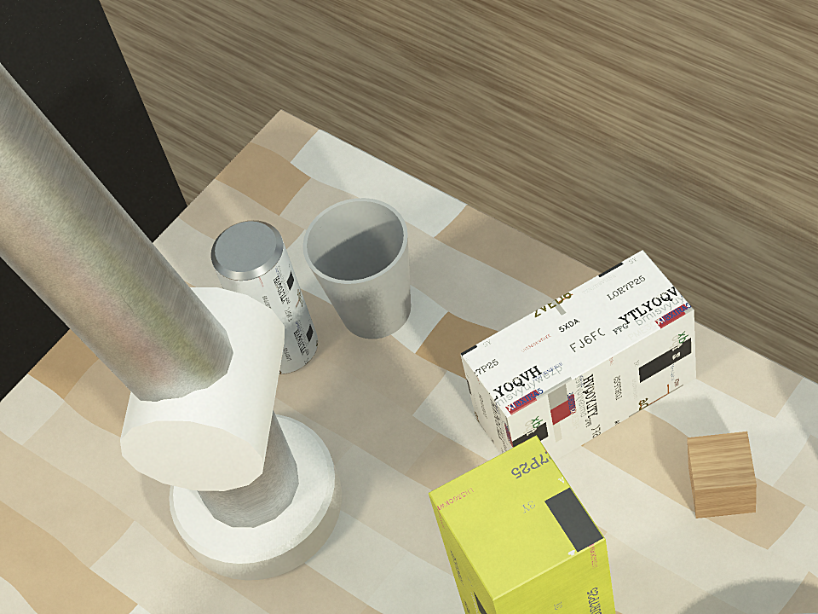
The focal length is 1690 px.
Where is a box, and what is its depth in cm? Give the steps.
Location: (584, 360)
Edge pixels: (479, 423), (688, 303)
Apparent span = sqrt((688 - 479)^2 + (423 - 303)^2) = 241 px
Real span: about 17.5 cm
Depth = focal length * real span / apparent span = 1690 * 17.5 / 241 = 122.7 cm
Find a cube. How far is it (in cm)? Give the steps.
Location: (722, 474)
Edge pixels: (718, 434), (726, 514)
Apparent span = sqrt((726 - 718)^2 + (514 - 434)^2) = 80 px
Real span: about 5.7 cm
Depth = focal length * real span / apparent span = 1690 * 5.7 / 80 = 120.4 cm
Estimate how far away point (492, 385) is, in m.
1.16
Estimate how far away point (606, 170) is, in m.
2.32
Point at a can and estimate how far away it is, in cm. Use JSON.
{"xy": [268, 281], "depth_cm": 120.5}
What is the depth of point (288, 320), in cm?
124.9
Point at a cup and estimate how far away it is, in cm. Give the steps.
Location: (359, 254)
Edge pixels: (333, 205), (404, 322)
Apparent span = sqrt((404 - 333)^2 + (322 - 205)^2) = 137 px
Real span: about 10.7 cm
Depth = focal length * real span / apparent span = 1690 * 10.7 / 137 = 132.0 cm
